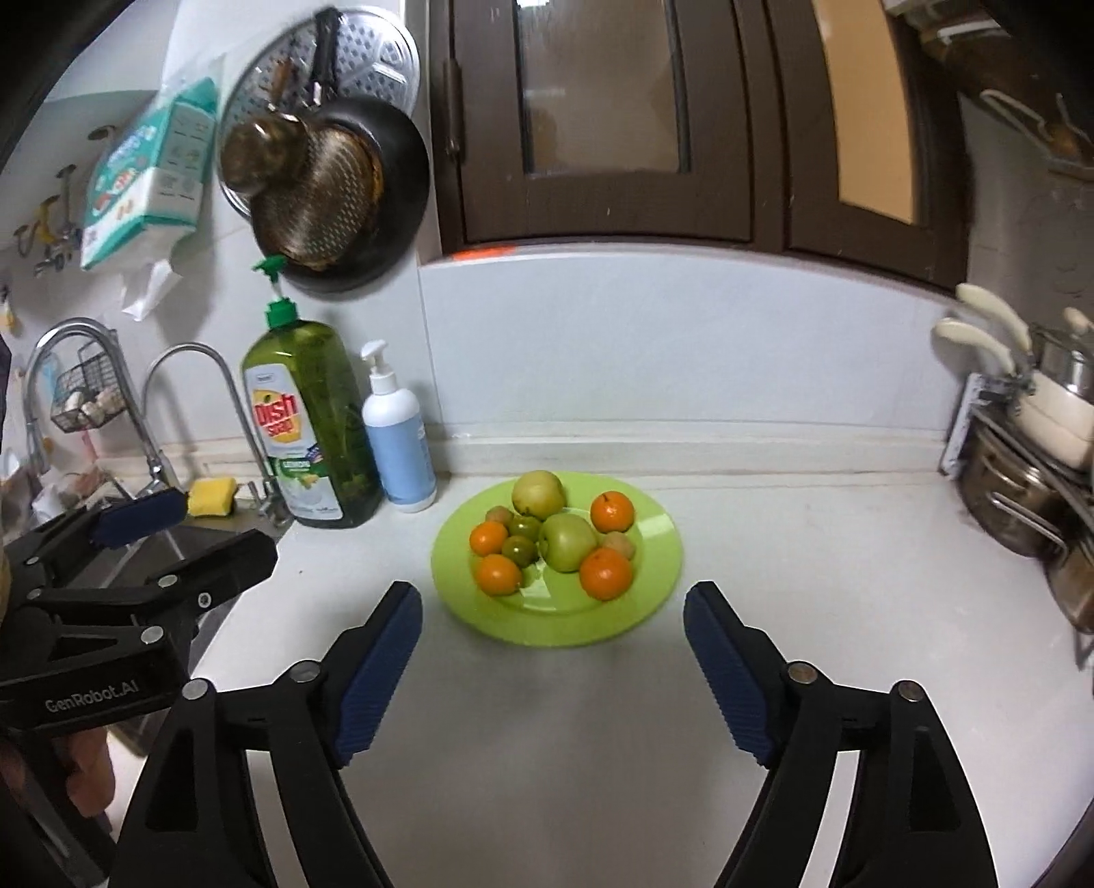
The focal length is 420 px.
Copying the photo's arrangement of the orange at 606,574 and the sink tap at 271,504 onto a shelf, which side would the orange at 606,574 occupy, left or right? right
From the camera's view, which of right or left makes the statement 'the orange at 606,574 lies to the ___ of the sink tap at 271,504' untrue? left
